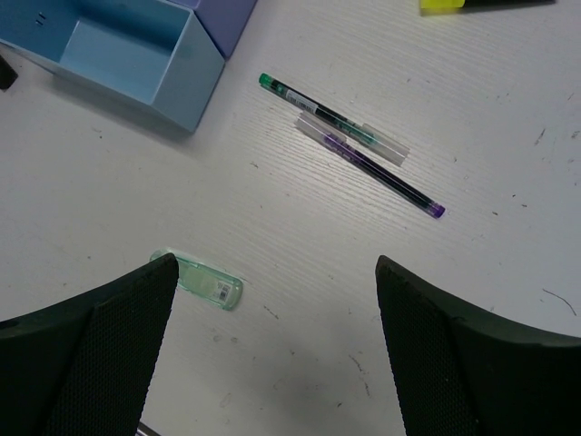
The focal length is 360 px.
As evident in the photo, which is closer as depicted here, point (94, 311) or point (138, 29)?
point (94, 311)

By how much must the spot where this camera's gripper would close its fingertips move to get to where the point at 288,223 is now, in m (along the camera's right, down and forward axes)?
(0.004, -0.016, 0.151)

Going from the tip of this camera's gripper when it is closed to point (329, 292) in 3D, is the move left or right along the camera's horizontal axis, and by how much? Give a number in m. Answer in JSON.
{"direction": "right", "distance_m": 0.038}

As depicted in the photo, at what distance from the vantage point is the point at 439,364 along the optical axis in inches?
3.37

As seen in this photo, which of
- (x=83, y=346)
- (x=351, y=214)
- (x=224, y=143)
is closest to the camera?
(x=83, y=346)

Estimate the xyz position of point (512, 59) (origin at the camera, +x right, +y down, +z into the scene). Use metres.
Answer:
(0.176, -0.130, 0.279)

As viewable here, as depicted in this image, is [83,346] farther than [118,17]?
No

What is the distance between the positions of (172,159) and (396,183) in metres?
0.196

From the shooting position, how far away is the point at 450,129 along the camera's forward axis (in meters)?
0.283

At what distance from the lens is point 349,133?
0.970 feet

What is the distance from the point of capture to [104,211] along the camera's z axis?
32.9 centimetres

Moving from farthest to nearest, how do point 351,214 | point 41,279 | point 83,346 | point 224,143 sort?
point 41,279
point 224,143
point 351,214
point 83,346

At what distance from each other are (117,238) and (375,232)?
231 millimetres

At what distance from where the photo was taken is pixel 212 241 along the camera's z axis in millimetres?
310

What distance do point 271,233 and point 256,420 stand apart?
0.512ft

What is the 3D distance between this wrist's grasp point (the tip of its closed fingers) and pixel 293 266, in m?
0.150

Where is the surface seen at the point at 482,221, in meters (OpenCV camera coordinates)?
(0.150, -0.002, 0.276)

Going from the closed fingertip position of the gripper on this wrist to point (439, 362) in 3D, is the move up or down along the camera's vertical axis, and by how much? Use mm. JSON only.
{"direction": "down", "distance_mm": 17}

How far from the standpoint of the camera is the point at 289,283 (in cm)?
29.7

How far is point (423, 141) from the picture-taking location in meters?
0.286

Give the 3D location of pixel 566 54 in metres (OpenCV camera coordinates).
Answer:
(0.214, -0.131, 0.273)

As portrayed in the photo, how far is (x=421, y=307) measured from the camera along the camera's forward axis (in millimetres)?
97

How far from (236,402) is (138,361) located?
0.707 feet

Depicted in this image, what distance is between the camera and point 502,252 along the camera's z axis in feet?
0.892

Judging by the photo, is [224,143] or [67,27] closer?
[224,143]

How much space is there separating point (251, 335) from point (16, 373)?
0.247 m
